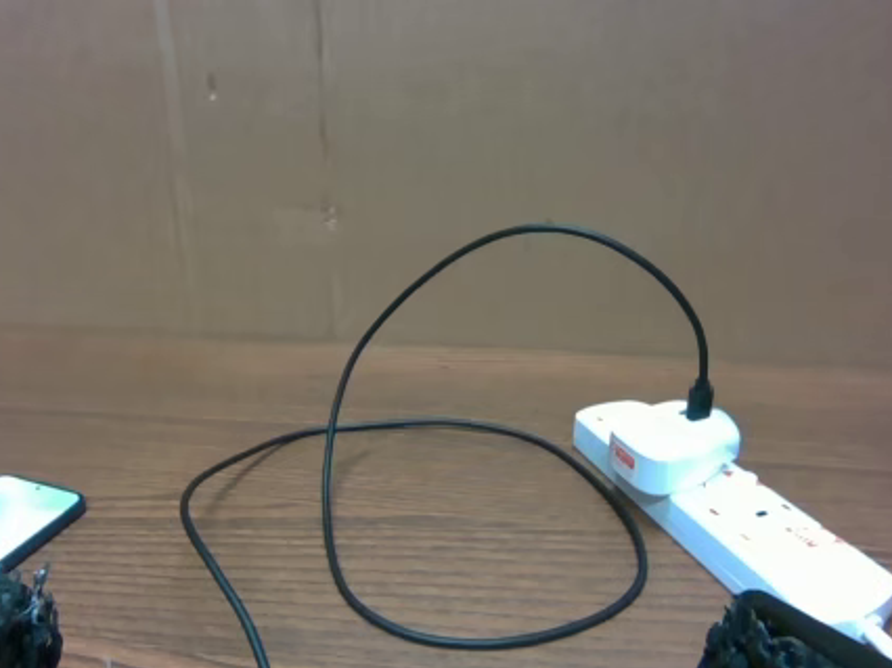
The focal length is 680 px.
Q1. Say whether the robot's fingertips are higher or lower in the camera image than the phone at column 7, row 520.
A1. Lower

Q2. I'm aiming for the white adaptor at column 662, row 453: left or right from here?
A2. right

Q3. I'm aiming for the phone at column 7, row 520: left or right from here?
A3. left

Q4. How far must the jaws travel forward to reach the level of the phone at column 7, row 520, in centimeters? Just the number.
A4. 25

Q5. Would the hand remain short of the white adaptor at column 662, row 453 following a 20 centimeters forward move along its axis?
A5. Yep

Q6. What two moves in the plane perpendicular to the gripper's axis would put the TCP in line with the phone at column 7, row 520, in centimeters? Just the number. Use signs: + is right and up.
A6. -23, -17

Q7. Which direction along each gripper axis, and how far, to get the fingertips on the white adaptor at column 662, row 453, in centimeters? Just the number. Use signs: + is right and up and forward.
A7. 14, -12, 25

